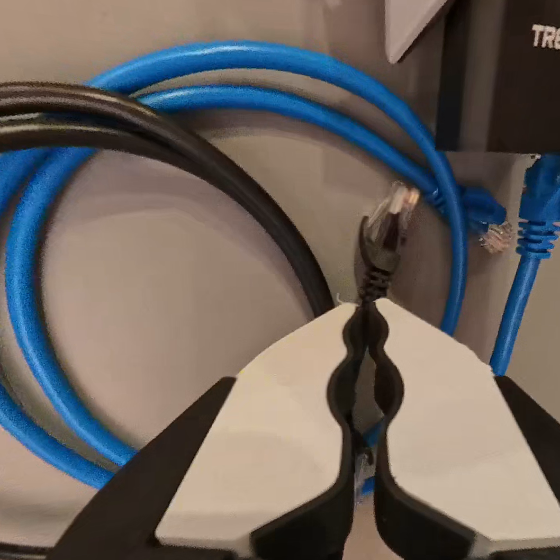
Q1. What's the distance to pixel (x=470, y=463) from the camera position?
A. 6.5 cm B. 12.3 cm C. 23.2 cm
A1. A. 6.5 cm

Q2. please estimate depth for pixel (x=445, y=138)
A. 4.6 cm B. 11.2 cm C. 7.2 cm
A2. B. 11.2 cm

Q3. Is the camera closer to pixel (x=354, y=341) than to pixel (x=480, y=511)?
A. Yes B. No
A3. B. No

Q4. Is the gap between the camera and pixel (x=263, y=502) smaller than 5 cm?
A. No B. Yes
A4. A. No

